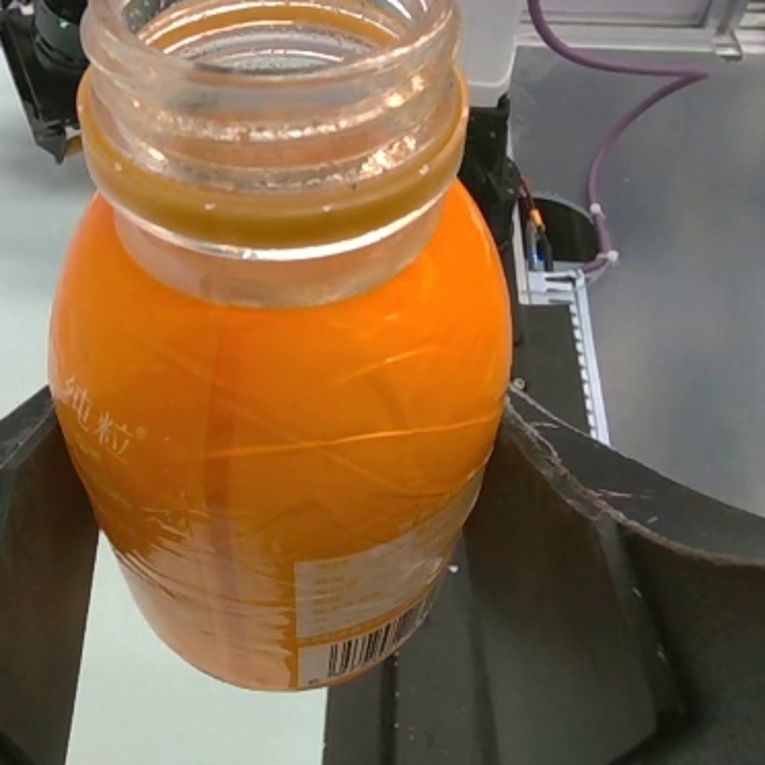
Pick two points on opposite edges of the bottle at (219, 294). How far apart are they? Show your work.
Real span ≈ 5.5 cm
Edge pixels: (62, 279), (508, 324)
Apparent span = √((508 - 62)² + (324 - 279)²) = 448 px
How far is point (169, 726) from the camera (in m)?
0.404
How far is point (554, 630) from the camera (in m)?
0.093
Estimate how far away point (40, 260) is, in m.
0.610
